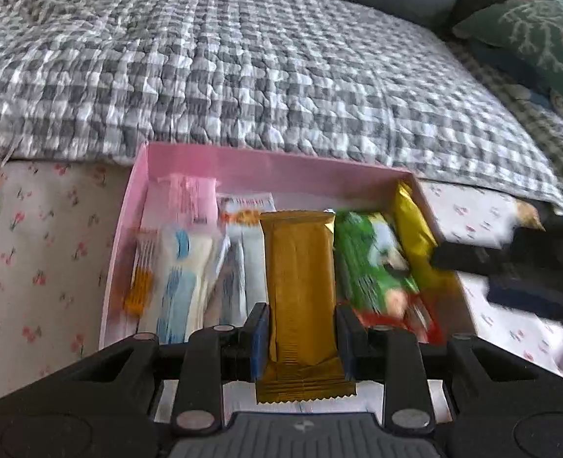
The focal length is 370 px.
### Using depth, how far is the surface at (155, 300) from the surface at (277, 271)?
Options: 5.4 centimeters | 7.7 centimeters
7.7 centimeters

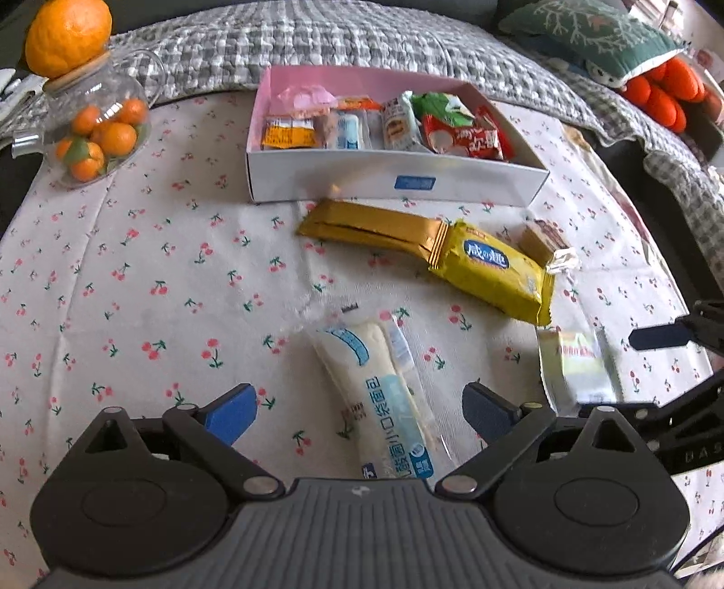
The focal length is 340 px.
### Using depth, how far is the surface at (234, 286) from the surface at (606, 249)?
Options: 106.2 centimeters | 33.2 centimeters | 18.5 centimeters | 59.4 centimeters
33.2 centimeters

